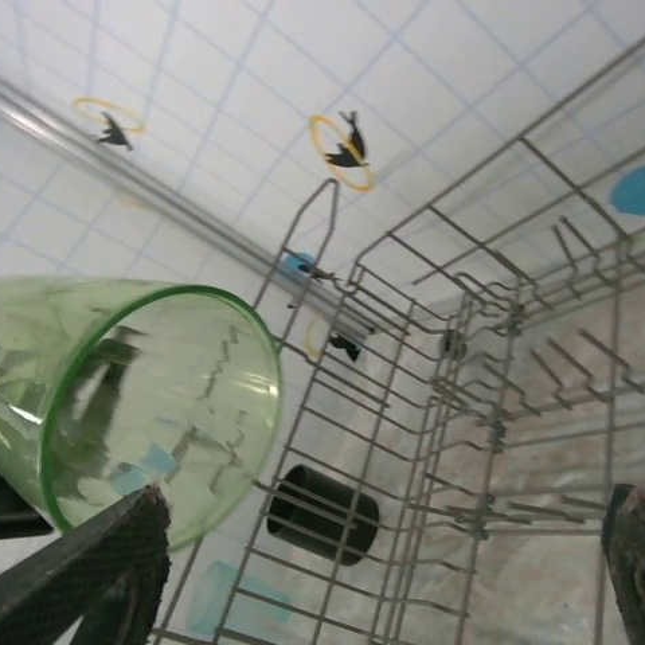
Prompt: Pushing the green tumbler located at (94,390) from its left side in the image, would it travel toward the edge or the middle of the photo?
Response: the middle

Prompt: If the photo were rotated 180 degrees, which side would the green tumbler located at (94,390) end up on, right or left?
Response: right

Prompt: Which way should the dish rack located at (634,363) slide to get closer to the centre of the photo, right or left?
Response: left

